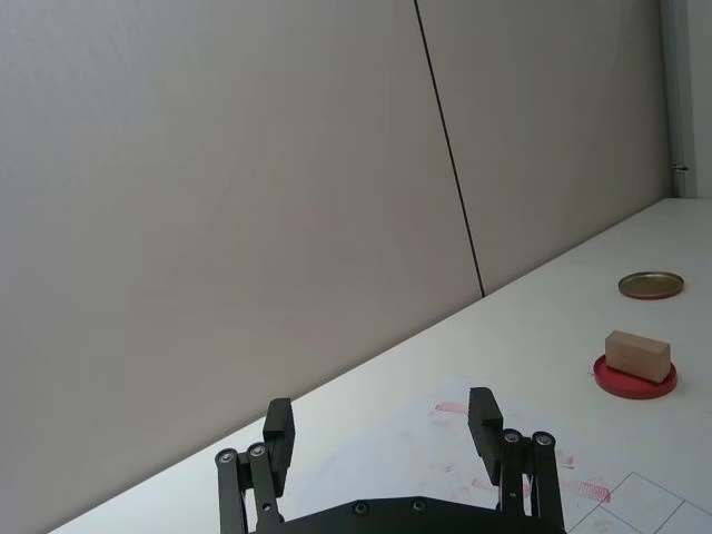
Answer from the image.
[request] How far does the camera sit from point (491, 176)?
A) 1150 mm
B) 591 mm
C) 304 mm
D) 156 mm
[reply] B
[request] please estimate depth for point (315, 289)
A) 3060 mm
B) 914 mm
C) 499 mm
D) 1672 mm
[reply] C
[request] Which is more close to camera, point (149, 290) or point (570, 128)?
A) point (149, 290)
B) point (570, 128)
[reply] A
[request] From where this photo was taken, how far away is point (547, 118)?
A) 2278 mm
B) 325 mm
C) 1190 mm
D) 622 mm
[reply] D
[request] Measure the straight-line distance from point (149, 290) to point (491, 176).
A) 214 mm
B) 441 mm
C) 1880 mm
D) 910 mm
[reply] B
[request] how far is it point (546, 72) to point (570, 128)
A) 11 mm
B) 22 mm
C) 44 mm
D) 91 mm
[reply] D
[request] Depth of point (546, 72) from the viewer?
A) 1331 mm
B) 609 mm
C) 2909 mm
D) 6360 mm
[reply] B
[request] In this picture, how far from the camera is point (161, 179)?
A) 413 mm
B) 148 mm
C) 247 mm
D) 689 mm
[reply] A
